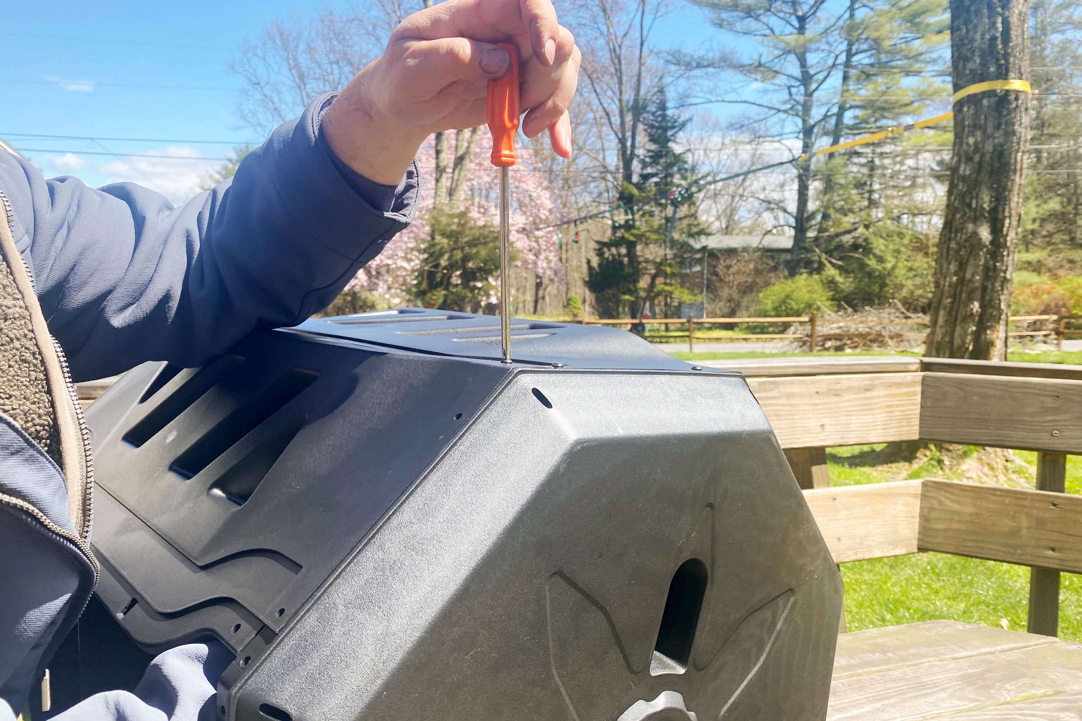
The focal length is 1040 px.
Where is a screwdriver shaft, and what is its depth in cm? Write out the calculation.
Position in the image: (504, 261)
Edges: (504, 166), (504, 362)
Size in pixels = 362 - 166 = 196 px
Actual size ≈ 15.6 cm
Distance from the camera = focal length × actual size / size in pixels = 1040 × 15.6 / 196 = 82.8 cm
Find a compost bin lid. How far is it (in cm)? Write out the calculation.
Position in the image: (487, 337)
Edges: (305, 321), (688, 363)
Size in pixels = √((688 - 305)² + (363 - 321)²) = 385 px
Actual size ≈ 35.1 cm
Distance from the camera = focal length × actual size / size in pixels = 1040 × 35.1 / 385 = 94.8 cm
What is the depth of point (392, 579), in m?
0.742
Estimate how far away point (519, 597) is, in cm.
76.0
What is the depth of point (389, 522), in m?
0.755
